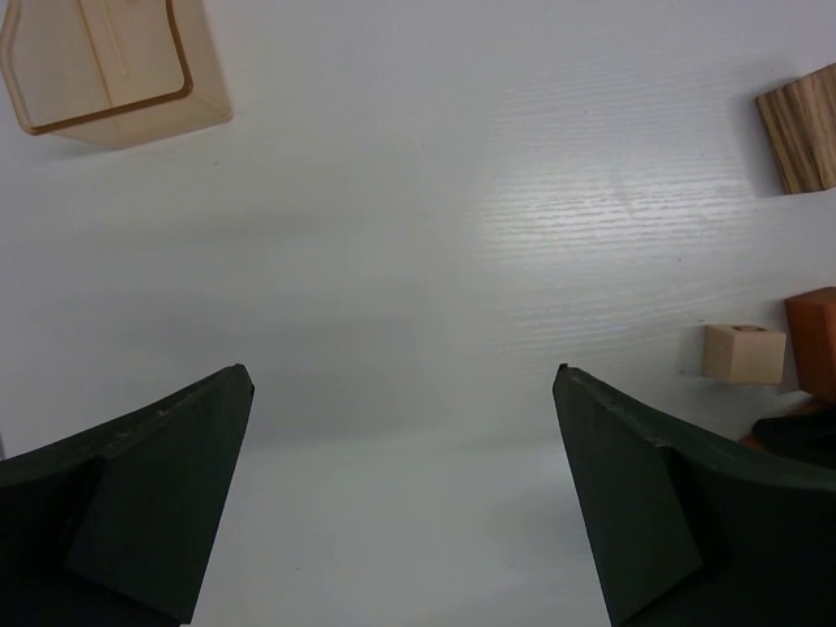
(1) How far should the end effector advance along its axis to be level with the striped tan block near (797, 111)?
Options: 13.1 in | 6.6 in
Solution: 6.6 in
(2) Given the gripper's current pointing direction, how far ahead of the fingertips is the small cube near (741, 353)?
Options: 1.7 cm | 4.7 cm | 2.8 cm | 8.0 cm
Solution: 8.0 cm
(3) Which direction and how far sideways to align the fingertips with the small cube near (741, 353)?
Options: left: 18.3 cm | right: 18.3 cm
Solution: right: 18.3 cm
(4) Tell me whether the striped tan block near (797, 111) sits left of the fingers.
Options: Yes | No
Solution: No
